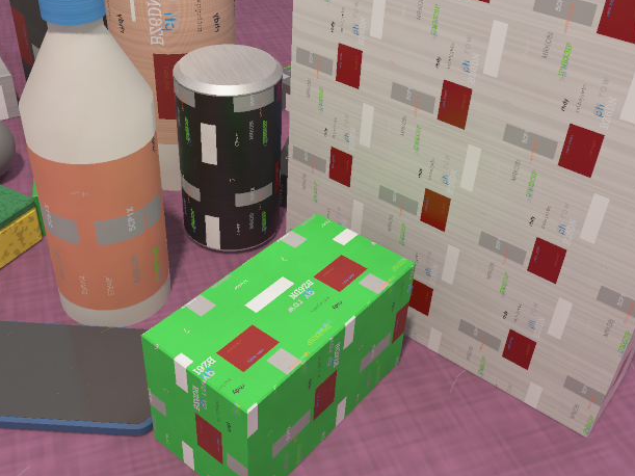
> What's the camera depth reading for the can located at column 229, row 144 (cm)? Number only.
42.8
> How far is the phone located at column 23, row 377 from me, looking through this camera (cm)? Number only.
38.1
> Which sits further from the lens, the box located at column 275, row 355 or point column 396, row 335?
point column 396, row 335
> distance the box located at column 275, row 355 and the phone located at column 23, row 377
Report lengths in cm. Number only.
15.4
